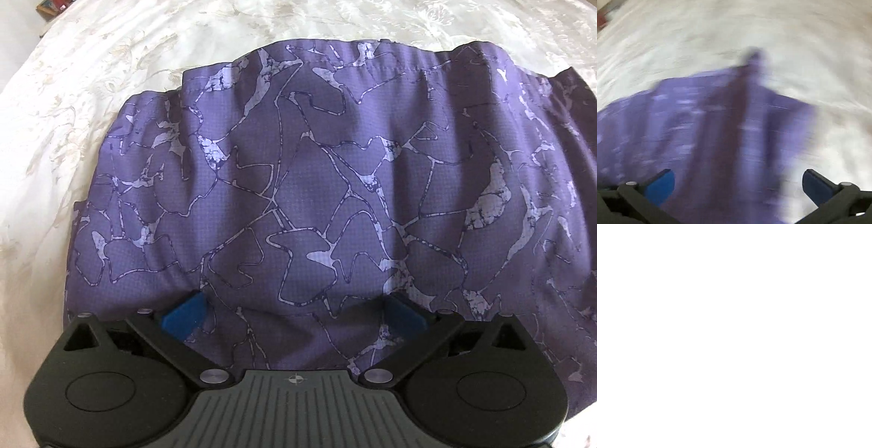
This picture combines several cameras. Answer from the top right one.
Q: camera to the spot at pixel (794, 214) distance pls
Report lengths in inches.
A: 6.5 inches
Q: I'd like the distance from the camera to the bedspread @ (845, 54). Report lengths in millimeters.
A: 237 millimeters
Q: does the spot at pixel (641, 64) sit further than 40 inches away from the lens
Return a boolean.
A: false
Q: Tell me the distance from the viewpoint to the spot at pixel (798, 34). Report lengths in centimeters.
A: 30.8 centimeters
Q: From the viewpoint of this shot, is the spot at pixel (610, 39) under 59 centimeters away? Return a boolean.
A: false
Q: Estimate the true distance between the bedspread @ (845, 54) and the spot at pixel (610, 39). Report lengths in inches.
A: 41.1 inches
